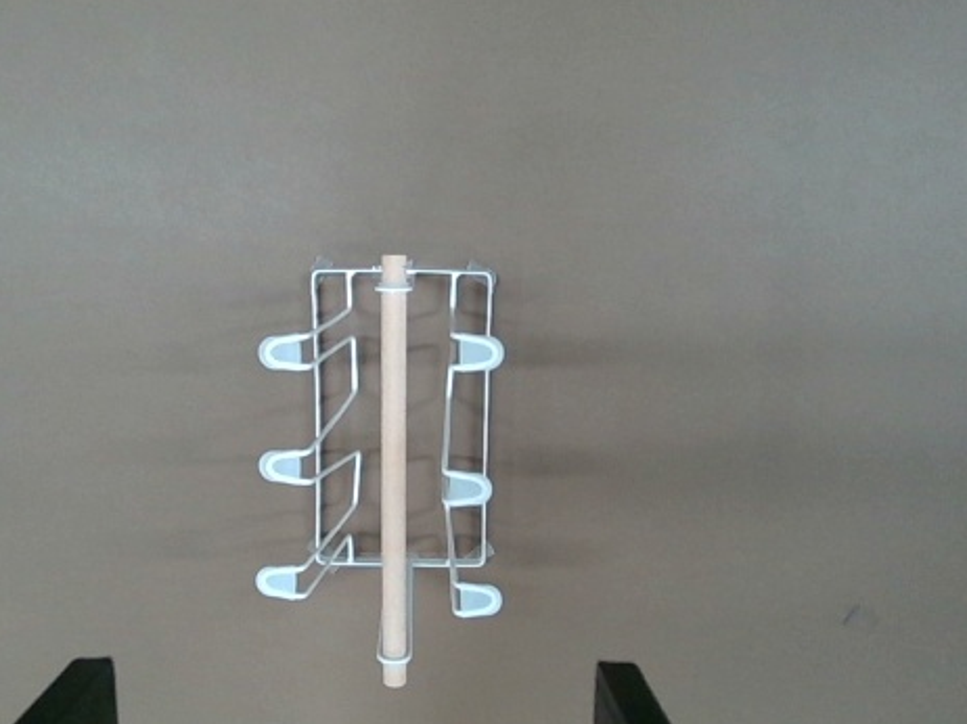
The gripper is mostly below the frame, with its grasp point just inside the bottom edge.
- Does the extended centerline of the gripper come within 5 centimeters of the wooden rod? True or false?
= false
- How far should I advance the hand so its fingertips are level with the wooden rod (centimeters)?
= 27.5
